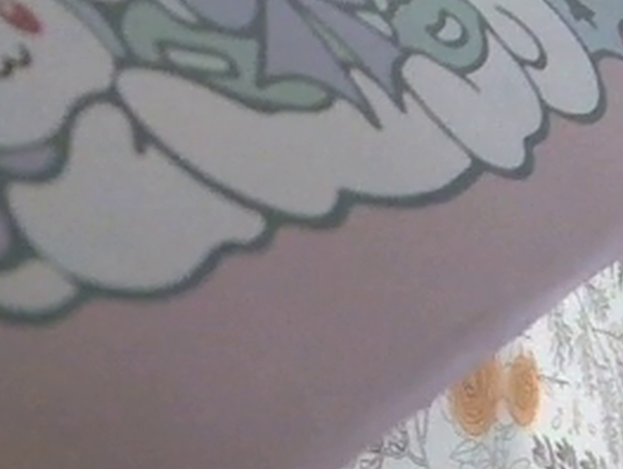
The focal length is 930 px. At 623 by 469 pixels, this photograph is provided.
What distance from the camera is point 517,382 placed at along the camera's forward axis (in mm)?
354

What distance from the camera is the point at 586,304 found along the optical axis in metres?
0.42

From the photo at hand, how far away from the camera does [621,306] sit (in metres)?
0.45

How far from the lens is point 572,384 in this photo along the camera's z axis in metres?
0.40

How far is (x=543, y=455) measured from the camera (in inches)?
14.51

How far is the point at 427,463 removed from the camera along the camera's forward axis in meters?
0.29
